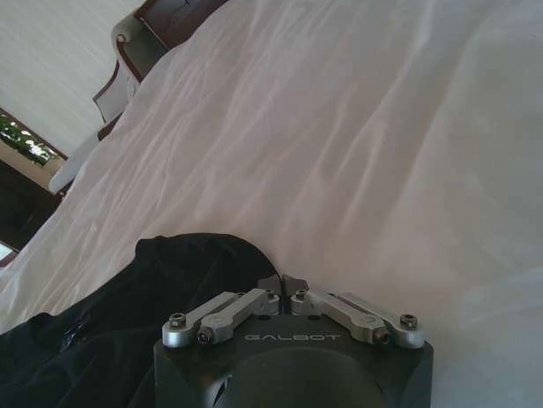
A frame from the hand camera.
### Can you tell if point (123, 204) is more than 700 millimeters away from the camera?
no

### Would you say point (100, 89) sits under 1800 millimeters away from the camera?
no

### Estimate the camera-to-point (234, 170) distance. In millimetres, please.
About 341 millimeters from the camera.

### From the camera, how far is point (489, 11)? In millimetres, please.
About 259 millimeters from the camera.

